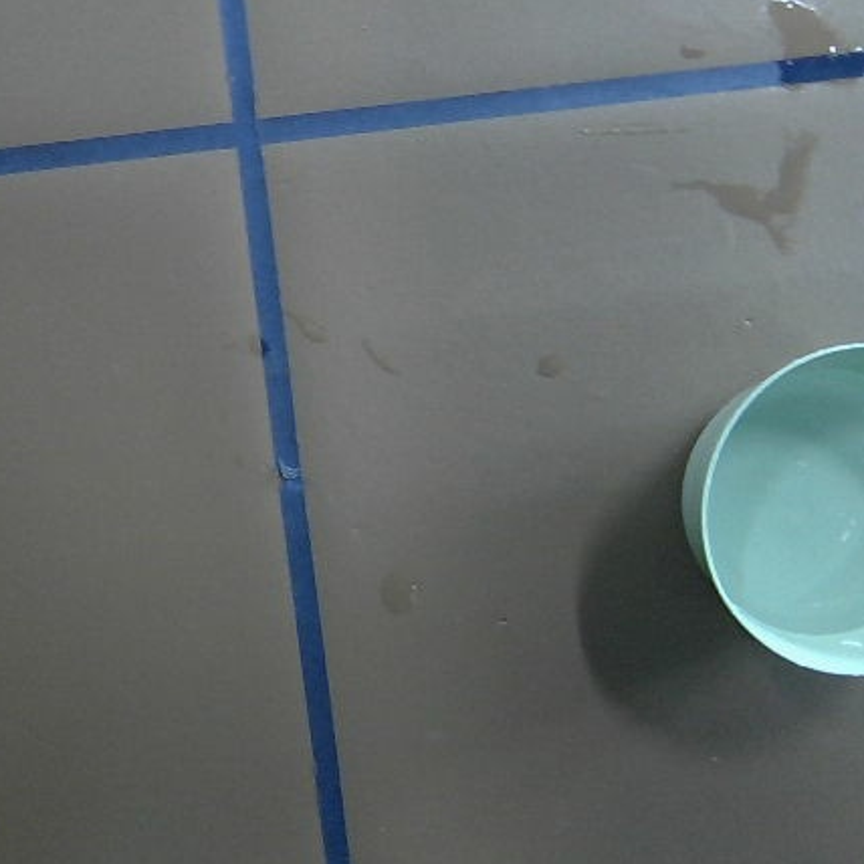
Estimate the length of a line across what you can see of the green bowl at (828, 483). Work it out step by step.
Physical span: about 12.2 cm
Edges: (828, 348), (828, 671)
Span in pixels = 671 - 348 = 323 px
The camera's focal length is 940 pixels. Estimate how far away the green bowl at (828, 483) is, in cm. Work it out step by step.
Distance from the camera = focal length * physical span / span in pixels = 940 * 12.2 / 323 = 35.5 cm
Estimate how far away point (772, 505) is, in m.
0.370
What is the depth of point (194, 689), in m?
0.364
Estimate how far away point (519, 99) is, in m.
0.365
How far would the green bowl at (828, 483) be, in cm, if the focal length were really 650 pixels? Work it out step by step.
Distance from the camera = focal length * physical span / span in pixels = 650 * 12.2 / 323 = 24.6 cm
